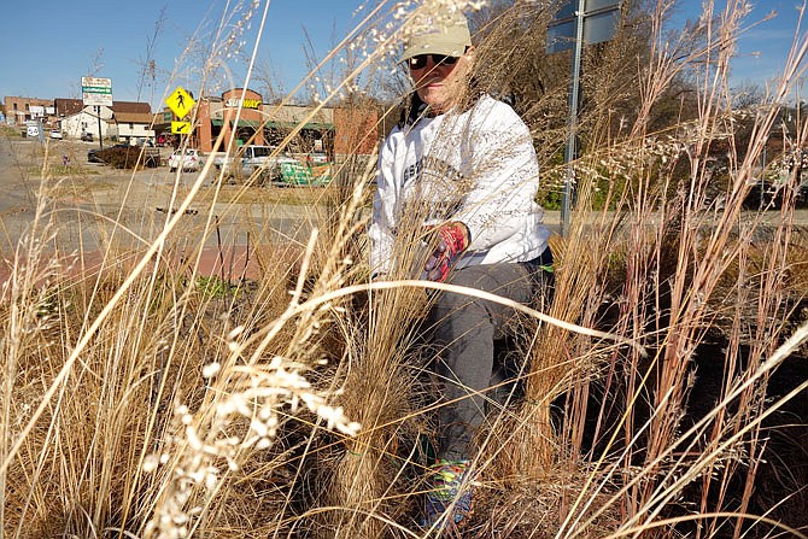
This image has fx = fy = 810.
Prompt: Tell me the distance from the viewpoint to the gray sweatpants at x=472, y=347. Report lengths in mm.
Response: 2015 millimetres

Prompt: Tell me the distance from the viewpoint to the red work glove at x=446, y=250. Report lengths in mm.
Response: 2013 millimetres

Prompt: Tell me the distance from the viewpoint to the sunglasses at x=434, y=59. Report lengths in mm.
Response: 2347 millimetres

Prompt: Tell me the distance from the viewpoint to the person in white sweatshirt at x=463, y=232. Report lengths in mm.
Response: 2068 millimetres

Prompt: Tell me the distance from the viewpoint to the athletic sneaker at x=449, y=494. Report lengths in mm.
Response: 1838 millimetres

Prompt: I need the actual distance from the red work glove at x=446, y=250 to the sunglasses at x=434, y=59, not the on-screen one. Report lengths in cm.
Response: 65.5 centimetres

